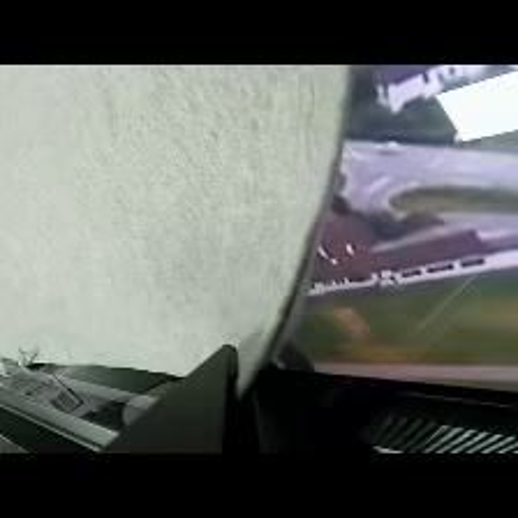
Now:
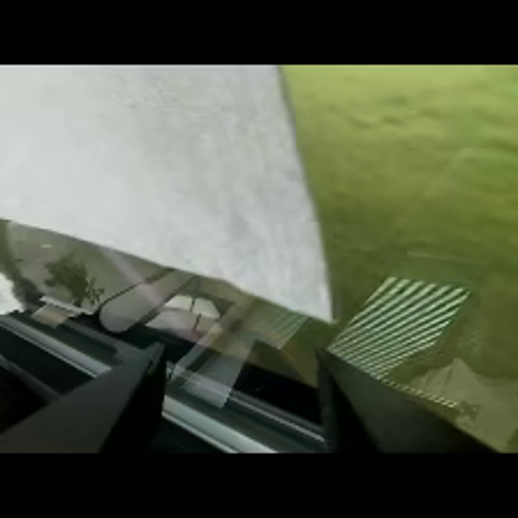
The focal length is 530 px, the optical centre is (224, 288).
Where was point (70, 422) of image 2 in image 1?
on the gripper
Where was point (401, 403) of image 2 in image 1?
on the gripper
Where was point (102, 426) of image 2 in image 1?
on the gripper
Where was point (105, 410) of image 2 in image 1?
on the gripper
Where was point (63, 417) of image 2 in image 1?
on the gripper
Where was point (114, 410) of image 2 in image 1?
on the gripper
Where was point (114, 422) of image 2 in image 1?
on the gripper
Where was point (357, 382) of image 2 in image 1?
on the gripper
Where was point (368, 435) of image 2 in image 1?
on the gripper
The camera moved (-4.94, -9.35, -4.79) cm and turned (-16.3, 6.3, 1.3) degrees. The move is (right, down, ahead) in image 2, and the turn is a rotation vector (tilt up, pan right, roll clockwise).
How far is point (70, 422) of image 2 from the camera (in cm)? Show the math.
Same point in image 1: it moves with the camera, so can't triangulate
Estimated depth ~ 10.9 cm
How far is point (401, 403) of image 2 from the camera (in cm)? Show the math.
Same point in image 1: it moves with the camera, so can't triangulate
Estimated depth ~ 12.1 cm
